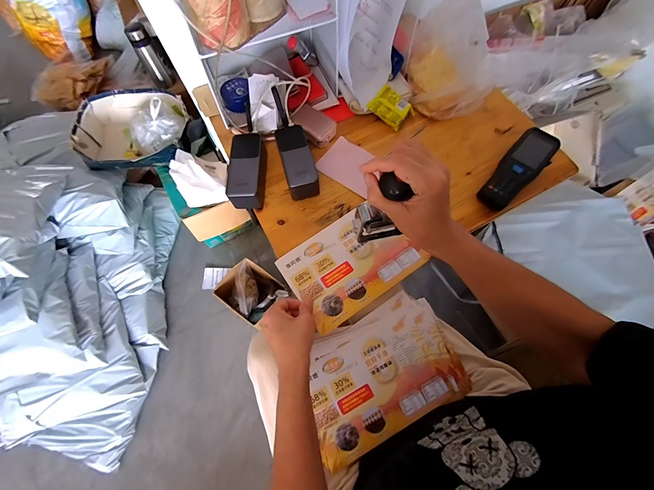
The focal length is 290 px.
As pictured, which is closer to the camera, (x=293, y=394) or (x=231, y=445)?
(x=293, y=394)

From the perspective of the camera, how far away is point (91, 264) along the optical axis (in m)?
0.852

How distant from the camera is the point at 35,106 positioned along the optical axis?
4.026ft

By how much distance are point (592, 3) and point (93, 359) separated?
223.5 centimetres

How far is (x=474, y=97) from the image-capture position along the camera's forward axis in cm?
54.5

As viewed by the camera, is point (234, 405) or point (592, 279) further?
point (234, 405)

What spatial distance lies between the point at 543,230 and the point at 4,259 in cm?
125.2

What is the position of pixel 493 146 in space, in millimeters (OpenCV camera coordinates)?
(310, -184, 547)

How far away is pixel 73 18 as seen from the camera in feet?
4.211

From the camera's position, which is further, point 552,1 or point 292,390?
point 552,1

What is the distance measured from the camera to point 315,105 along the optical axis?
0.605 meters

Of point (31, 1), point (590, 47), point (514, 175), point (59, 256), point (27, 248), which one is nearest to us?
point (514, 175)

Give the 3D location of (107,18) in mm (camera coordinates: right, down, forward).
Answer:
(-997, -1027, 1327)

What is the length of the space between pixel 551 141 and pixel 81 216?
1.131m

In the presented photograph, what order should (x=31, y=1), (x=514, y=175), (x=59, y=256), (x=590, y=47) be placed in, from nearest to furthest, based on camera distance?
(x=514, y=175) < (x=59, y=256) < (x=590, y=47) < (x=31, y=1)

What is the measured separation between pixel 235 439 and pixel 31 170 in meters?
0.961

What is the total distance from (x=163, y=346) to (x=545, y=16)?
1.750 m

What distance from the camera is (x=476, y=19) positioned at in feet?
1.837

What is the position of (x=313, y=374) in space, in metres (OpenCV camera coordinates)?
(-0.020, 0.196, 0.441)

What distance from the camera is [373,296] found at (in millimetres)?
452

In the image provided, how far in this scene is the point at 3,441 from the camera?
2.538ft

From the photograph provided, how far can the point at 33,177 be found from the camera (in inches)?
31.44

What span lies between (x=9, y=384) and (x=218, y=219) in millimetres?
640
